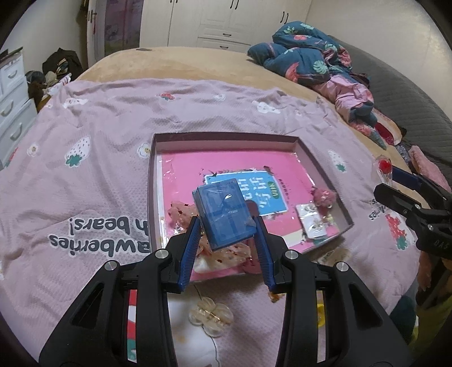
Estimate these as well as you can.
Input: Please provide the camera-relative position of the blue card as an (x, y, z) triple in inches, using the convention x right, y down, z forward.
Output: (2.6, 0.8, 11.1)
